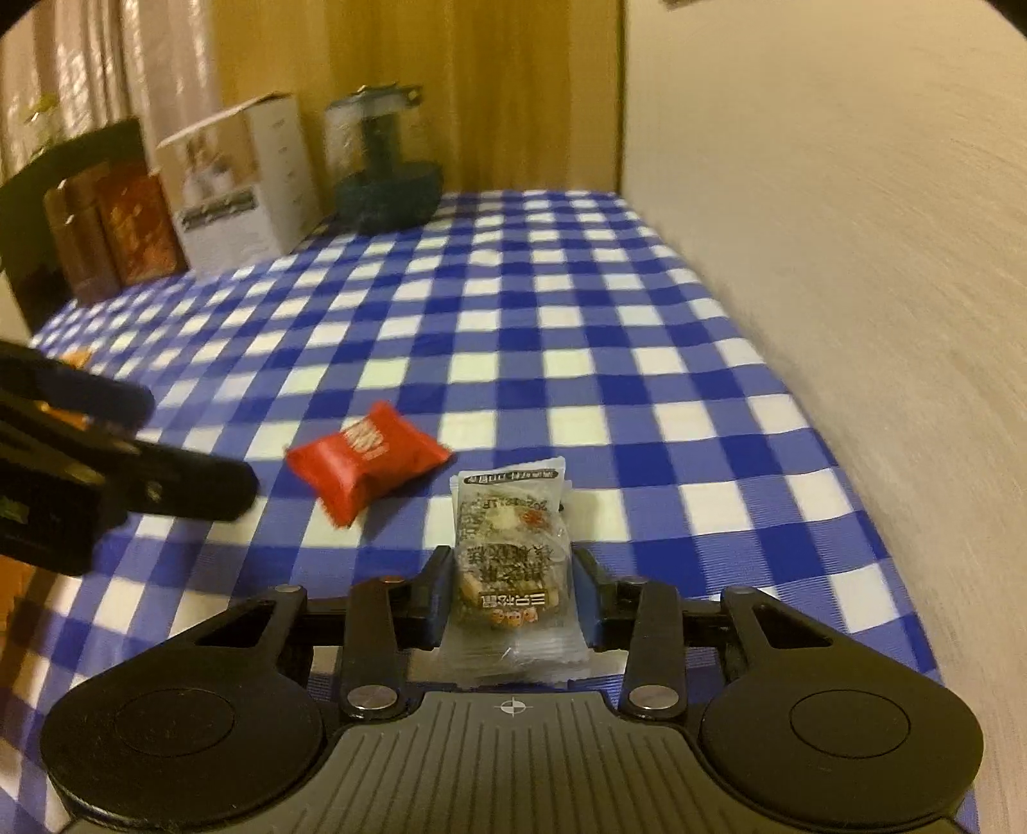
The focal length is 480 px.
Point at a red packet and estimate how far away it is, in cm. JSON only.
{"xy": [351, 467], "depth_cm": 18.9}
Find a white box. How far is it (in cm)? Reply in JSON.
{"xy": [237, 181], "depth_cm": 38.4}
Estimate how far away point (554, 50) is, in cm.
42.5
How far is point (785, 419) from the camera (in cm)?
22.7
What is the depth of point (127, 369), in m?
0.326
